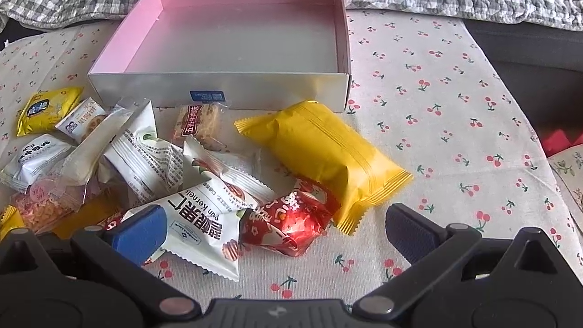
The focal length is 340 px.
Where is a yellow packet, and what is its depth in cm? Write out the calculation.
Position in the image: (310, 140)
Opposite edges: (281, 110), (377, 204)
Span in pixels = √((377 − 281)² + (204 − 110)²) = 134 px
Real span ≈ 9.7 cm
Depth = focal length × real span ÷ span in pixels = 340 × 9.7 ÷ 134 = 24.6 cm
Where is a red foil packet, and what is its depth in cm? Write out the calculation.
Position in the image: (284, 226)
Opposite edges: (249, 210), (323, 231)
Span in pixels = √((323 − 249)² + (231 − 210)²) = 77 px
Real span ≈ 5.0 cm
Depth = focal length × real span ÷ span in pixels = 340 × 5.0 ÷ 77 = 22.1 cm
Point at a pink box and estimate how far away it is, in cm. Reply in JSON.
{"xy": [244, 41], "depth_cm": 38.2}
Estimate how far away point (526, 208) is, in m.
0.218
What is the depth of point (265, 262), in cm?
21.4
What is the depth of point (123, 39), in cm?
35.8
